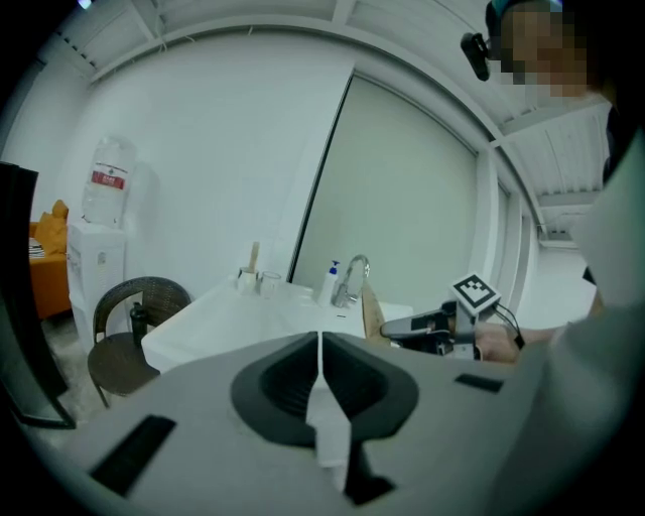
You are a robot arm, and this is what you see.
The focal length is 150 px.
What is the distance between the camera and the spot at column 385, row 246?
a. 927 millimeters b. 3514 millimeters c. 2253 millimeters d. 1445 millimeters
a
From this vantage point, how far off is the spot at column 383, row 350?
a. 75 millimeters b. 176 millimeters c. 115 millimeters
a
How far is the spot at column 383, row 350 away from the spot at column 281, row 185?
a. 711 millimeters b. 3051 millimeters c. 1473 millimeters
a
